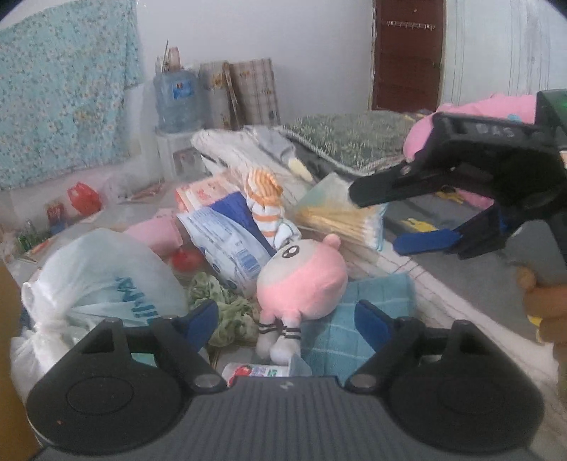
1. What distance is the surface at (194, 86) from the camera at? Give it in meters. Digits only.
1.313
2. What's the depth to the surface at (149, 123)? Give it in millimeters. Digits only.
1420
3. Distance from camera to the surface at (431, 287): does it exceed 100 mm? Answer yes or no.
yes
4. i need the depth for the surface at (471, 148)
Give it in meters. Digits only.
0.104
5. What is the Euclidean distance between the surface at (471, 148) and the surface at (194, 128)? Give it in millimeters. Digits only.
1618
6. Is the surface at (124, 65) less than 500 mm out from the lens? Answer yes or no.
no
